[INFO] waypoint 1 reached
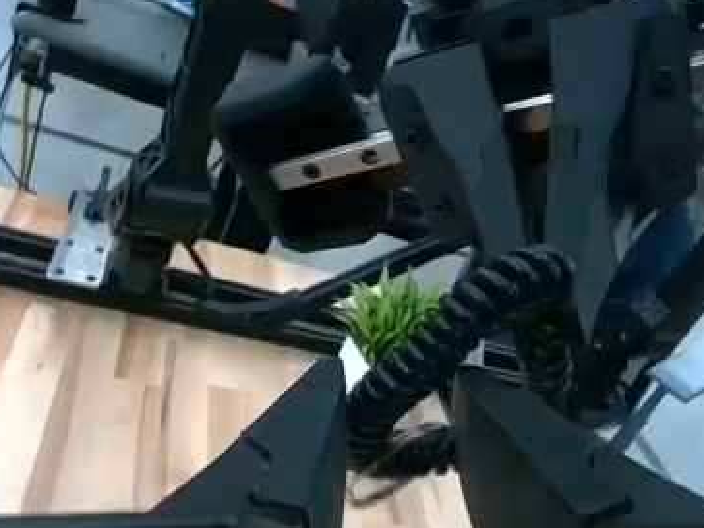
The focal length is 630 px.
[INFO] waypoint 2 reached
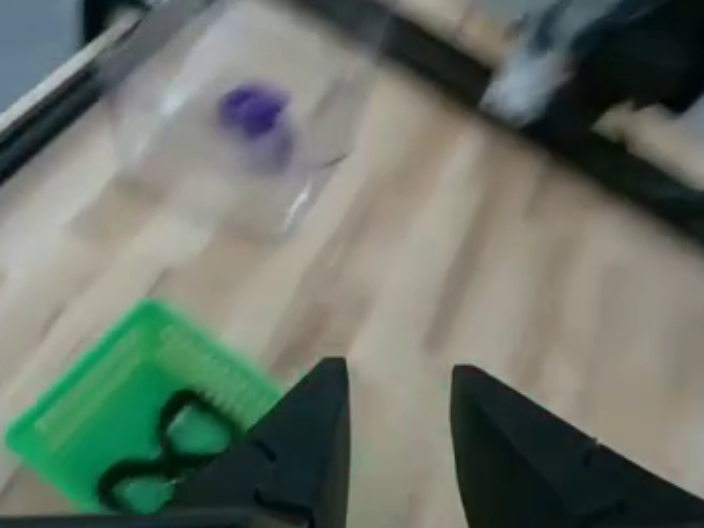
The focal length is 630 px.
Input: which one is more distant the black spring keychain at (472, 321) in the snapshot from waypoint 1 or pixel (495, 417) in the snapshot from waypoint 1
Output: The black spring keychain at (472, 321) in the snapshot from waypoint 1.
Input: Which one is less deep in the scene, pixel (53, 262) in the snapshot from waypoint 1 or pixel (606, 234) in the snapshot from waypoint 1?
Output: Pixel (606, 234) in the snapshot from waypoint 1.
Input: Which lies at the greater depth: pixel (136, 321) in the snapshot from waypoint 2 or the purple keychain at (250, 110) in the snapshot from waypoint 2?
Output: The purple keychain at (250, 110) in the snapshot from waypoint 2.
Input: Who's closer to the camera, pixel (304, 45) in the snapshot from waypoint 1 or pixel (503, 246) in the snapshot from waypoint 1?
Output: Pixel (503, 246) in the snapshot from waypoint 1.
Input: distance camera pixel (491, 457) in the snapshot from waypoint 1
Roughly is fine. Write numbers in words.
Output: Eight centimetres.
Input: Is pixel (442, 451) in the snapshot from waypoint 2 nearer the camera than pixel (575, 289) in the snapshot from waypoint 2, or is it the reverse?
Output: Pixel (442, 451) in the snapshot from waypoint 2.
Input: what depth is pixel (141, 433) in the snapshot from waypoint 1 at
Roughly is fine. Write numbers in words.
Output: Fifty-two centimetres.
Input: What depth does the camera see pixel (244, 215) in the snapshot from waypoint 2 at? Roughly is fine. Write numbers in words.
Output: Forty-nine centimetres.
